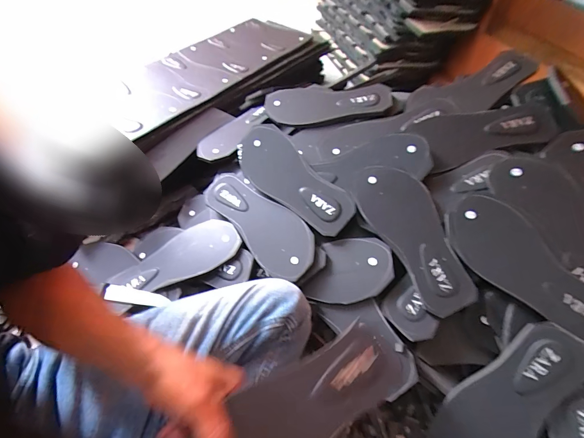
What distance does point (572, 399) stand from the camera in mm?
368

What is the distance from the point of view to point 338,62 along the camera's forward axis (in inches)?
42.68

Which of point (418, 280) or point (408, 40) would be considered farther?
point (408, 40)

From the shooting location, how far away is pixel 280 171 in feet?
1.860

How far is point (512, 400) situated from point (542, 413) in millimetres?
31

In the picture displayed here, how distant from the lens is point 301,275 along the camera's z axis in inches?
19.36

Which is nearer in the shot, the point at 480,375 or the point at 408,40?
the point at 480,375

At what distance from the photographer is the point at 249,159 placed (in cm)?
57.7

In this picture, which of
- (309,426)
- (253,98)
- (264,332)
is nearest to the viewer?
(309,426)

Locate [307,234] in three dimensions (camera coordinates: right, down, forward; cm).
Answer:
(2.6, 2.6, 50.7)

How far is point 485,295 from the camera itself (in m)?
0.445

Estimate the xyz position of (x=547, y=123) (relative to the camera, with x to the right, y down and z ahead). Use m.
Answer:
(0.415, -0.154, 0.494)

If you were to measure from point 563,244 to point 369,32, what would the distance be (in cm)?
78.0

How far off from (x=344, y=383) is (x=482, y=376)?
0.753ft

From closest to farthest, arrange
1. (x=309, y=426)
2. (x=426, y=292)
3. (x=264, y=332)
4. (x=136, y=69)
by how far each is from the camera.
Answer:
(x=309, y=426)
(x=264, y=332)
(x=426, y=292)
(x=136, y=69)

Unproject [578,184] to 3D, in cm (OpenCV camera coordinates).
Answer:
(41.0, -4.9, 43.6)

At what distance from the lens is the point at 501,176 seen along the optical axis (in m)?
0.465

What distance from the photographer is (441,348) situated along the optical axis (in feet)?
1.507

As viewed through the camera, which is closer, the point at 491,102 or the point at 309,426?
the point at 309,426

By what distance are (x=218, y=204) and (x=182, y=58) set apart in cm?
54.0

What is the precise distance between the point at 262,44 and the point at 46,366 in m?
0.915

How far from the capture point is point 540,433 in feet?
1.233

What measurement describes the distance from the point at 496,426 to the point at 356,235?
30.6 centimetres
